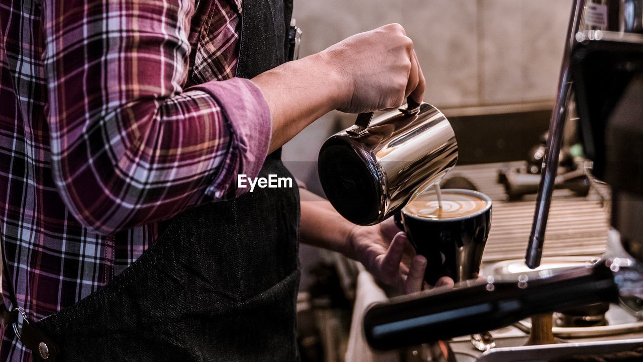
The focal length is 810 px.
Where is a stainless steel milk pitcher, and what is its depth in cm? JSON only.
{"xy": [386, 160], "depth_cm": 70.3}
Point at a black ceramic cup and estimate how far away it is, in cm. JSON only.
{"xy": [450, 240], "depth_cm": 73.7}
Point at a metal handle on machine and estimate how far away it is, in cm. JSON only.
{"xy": [481, 306], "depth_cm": 51.2}
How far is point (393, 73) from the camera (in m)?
0.675
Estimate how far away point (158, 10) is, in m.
0.545
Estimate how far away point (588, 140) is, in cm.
50.3
